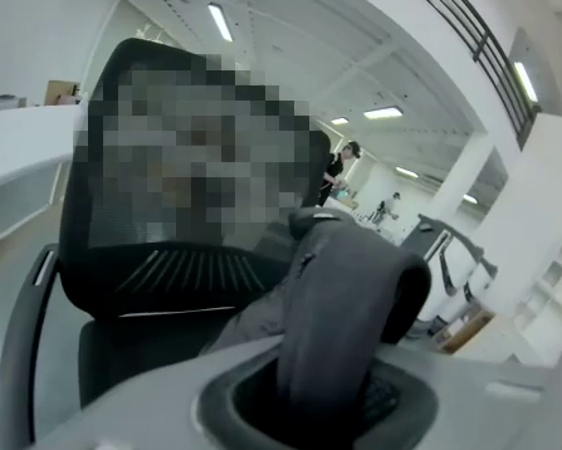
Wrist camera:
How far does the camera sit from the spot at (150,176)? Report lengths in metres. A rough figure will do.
0.27 m
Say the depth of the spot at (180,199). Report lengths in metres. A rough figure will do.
0.31 m
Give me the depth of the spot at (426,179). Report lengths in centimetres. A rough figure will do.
484 cm
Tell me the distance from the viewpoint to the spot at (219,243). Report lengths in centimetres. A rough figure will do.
36 cm
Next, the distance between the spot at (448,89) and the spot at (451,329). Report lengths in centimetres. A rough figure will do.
256 cm
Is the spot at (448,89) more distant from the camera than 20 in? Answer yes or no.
Yes
